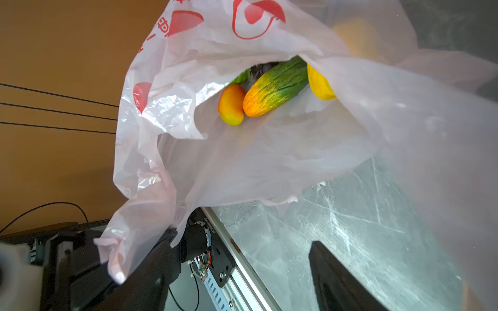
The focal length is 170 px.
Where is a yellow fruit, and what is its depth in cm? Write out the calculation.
Position in the image: (230, 110)
Opposite edges: (218, 104), (242, 105)
Span in pixels = sqrt((242 - 218)^2 + (105 - 104)^2) = 24 px
Physical span ≈ 4.0 cm
Depth = focal length * physical span / span in pixels = 170 * 4.0 / 24 = 28.3 cm
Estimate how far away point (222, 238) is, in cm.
38.0
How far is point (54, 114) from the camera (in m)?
0.384
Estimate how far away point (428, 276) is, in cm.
17.4
